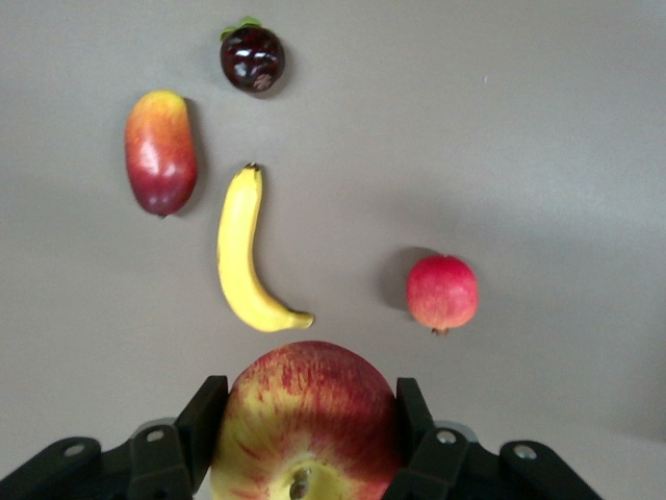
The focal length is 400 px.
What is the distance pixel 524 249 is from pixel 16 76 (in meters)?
0.57

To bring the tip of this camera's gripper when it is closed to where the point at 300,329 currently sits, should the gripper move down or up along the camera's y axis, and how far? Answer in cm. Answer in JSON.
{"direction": "down", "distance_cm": 2.8}

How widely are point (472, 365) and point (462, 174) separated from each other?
0.762 feet

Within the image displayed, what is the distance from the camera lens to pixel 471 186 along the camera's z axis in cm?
44.3

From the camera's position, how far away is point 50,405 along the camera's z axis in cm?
50.2

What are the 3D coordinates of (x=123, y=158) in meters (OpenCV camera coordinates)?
(-0.229, -0.103, 0.430)

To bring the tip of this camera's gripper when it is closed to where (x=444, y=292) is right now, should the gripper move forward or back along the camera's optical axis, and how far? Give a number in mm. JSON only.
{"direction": "forward", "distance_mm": 234}

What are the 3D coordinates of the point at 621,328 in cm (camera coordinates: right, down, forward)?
(34.6, 9.0, 48.5)

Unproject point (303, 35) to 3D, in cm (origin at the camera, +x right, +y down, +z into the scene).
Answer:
(-3.3, -21.9, 40.3)

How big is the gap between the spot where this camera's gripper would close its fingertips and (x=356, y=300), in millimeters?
312

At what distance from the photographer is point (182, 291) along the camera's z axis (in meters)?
0.47

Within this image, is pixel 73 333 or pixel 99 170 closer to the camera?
pixel 99 170

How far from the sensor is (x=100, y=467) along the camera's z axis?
10.4 cm

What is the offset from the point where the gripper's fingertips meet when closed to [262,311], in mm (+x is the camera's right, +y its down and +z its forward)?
(-70, 1, 277)

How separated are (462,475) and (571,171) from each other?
434mm

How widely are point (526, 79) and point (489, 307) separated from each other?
25.3 cm

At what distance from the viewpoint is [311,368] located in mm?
135

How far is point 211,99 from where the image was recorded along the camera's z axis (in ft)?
1.37

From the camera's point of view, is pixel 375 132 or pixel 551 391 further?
pixel 551 391

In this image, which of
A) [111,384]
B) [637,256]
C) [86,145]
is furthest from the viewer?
[111,384]

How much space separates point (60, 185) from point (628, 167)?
0.62 metres

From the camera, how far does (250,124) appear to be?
42.3 centimetres

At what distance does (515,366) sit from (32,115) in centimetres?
61.3

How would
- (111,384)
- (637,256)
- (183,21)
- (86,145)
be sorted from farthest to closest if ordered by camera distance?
(111,384)
(637,256)
(86,145)
(183,21)

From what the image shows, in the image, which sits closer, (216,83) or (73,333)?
(216,83)

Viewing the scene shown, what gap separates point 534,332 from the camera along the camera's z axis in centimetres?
48.5

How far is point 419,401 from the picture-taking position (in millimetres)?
136
